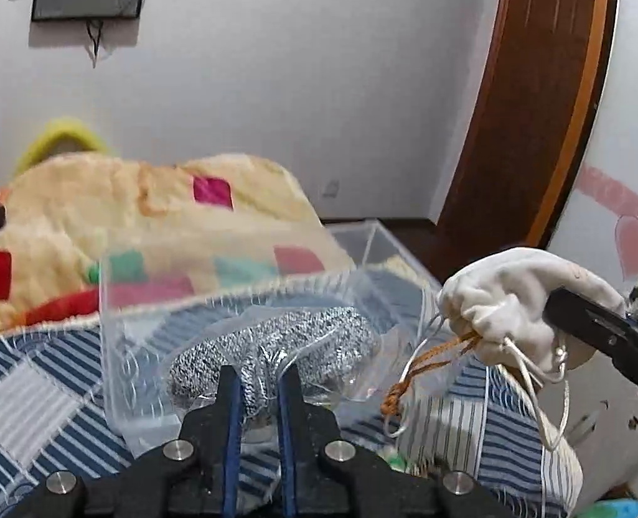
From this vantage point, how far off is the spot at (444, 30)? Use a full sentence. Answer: The distance between the lens and the spot at (444, 30) is 177 cm.
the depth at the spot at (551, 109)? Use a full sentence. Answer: The spot at (551, 109) has a depth from the camera of 164 cm.
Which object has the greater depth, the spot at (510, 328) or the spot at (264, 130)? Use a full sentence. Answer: Of the spot at (510, 328) and the spot at (264, 130), the camera is farther from the spot at (264, 130).
